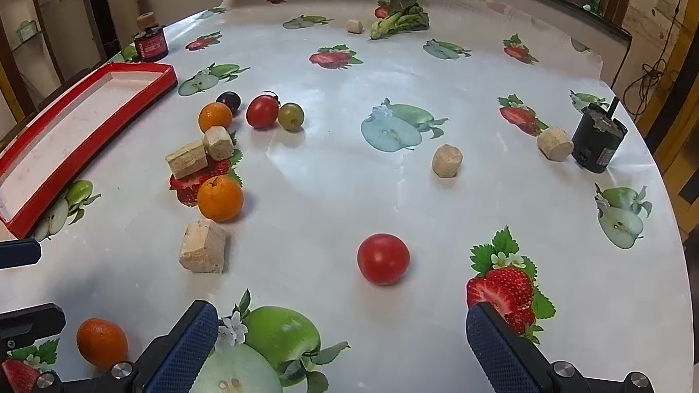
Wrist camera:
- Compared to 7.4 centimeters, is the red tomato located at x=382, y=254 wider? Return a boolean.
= False
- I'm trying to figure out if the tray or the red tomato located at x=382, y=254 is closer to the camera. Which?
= red tomato
